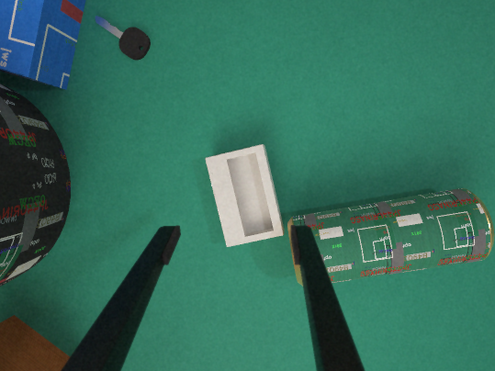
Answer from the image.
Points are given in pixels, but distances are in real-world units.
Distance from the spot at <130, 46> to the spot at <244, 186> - 150 mm
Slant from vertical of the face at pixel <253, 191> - 90°
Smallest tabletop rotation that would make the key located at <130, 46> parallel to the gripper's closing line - 34°
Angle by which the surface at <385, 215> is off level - 50°
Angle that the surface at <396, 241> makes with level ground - 6°
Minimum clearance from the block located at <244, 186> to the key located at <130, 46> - 101 mm
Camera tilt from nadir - 8°
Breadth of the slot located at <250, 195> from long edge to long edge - 23 mm
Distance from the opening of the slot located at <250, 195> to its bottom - 10 mm
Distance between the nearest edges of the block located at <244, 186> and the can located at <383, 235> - 4 mm
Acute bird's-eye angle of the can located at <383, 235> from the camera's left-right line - 11°
